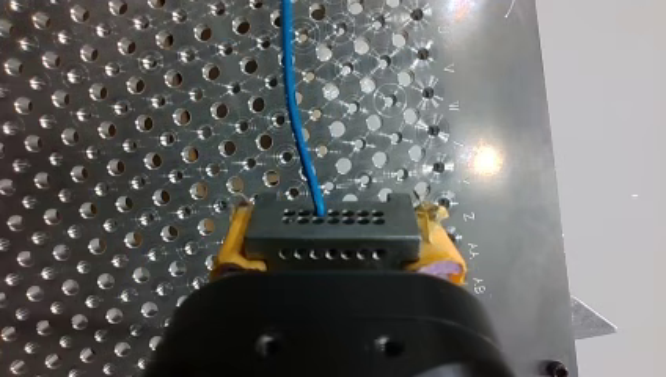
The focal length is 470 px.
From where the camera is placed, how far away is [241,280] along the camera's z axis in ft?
0.28

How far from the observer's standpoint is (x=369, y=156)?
27.0 cm

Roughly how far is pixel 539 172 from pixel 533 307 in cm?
8.0

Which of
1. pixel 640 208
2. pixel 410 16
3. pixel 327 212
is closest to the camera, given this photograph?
pixel 327 212

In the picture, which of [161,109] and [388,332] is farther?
[161,109]

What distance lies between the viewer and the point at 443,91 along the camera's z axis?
0.27 metres

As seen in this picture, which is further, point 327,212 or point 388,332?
point 327,212

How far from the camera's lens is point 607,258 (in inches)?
11.56

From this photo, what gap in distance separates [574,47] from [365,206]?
0.22 m

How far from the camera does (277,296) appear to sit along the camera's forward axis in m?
0.08

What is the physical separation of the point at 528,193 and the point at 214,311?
9.31 inches

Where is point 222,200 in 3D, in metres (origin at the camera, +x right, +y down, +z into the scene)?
(-0.065, -0.001, 0.272)

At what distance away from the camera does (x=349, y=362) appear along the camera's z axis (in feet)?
0.23

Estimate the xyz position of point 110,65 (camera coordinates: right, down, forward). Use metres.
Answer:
(-0.125, -0.076, 0.264)

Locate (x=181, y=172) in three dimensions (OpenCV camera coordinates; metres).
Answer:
(-0.087, -0.017, 0.270)

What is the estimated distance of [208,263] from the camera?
27.7cm

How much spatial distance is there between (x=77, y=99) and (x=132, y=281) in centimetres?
10.8

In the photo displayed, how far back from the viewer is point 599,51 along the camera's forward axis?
0.28 meters

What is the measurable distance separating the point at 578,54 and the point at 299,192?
181 mm

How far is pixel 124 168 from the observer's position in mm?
269

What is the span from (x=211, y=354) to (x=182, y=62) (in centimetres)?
22.5

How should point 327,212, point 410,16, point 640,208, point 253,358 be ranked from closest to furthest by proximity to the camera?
point 253,358
point 327,212
point 410,16
point 640,208

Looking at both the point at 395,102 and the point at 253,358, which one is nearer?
the point at 253,358
